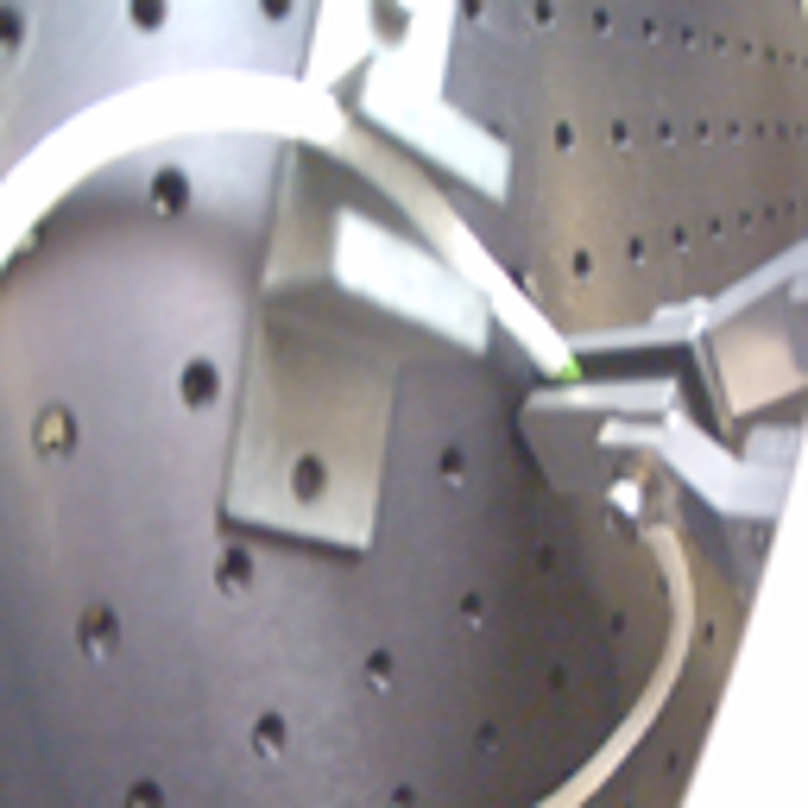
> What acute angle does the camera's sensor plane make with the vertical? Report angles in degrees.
54
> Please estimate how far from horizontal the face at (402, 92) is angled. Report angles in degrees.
5
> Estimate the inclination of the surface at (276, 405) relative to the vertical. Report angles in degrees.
88
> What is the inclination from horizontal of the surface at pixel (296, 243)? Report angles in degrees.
88
